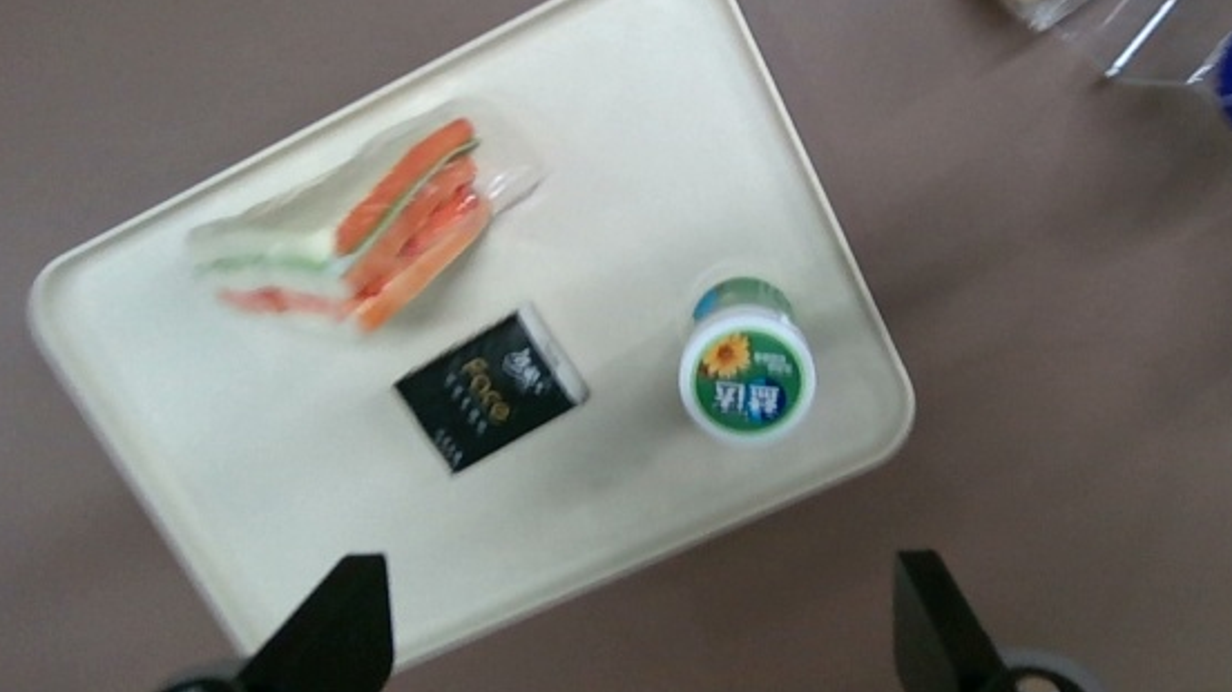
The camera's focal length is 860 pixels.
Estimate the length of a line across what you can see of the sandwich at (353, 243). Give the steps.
Real span ≈ 12.4 cm
Edges: (232, 305), (477, 181)
Span in the image = √((477 - 232)² + (305 - 181)²) = 275 px
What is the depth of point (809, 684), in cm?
46.4
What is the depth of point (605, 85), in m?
0.40
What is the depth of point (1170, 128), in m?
0.40
